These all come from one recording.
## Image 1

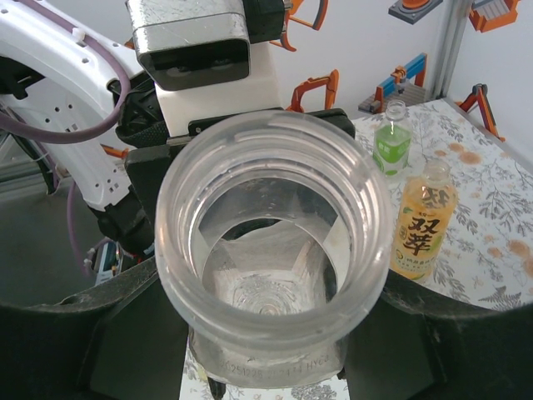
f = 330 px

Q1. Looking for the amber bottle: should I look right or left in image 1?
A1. right

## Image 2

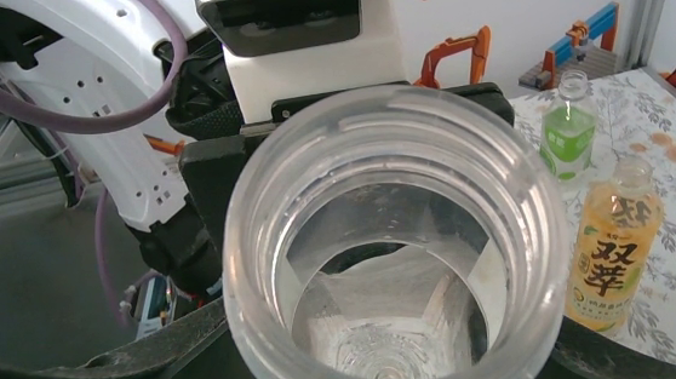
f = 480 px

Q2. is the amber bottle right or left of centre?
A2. right

